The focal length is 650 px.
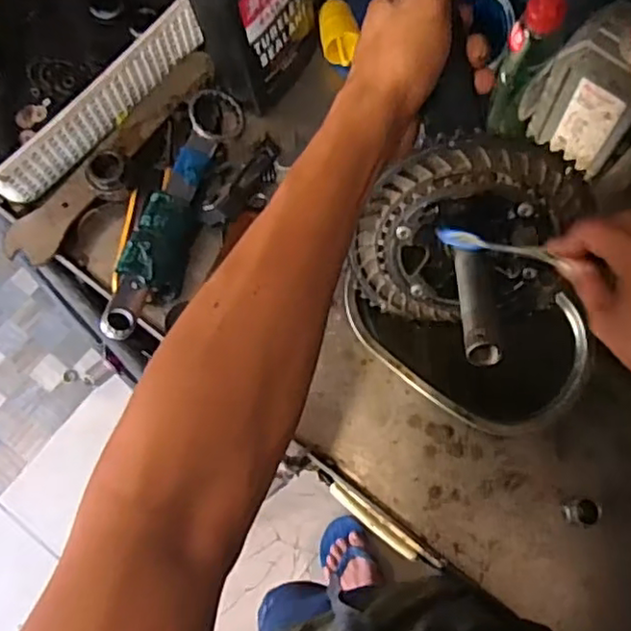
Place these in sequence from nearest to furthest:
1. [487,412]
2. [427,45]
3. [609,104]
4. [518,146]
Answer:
[427,45] → [518,146] → [609,104] → [487,412]

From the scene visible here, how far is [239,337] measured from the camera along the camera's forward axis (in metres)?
0.307

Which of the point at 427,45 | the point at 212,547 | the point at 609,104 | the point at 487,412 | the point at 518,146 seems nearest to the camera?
the point at 212,547

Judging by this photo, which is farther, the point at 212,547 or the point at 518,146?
the point at 518,146

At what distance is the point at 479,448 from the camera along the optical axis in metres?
0.549

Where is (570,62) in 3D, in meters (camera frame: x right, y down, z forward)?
(0.203, -0.201, 0.499)

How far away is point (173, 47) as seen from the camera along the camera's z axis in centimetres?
62.6

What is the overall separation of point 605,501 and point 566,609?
9.5 centimetres

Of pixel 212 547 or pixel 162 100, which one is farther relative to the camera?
pixel 162 100

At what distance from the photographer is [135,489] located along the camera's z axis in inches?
10.80

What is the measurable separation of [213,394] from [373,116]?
17.6cm

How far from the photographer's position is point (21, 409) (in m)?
1.442

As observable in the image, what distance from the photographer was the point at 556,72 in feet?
1.706

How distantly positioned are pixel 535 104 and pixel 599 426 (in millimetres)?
293

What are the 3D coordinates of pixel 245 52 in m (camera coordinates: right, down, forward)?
(-0.058, -0.225, 0.558)

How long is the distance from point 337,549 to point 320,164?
3.669 ft

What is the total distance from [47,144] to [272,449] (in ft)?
1.307

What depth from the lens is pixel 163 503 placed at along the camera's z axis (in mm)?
275

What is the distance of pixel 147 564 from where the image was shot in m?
0.259

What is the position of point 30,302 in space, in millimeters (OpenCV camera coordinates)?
(-632, -30, 1500)

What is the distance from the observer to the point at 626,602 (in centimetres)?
51.2

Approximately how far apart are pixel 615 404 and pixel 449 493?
167 millimetres
